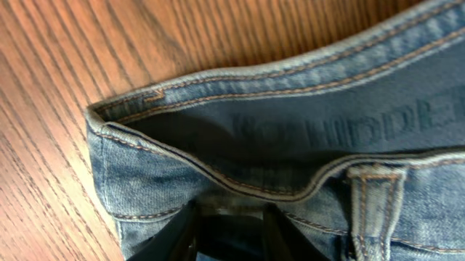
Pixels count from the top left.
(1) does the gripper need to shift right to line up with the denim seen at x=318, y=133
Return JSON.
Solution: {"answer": true}
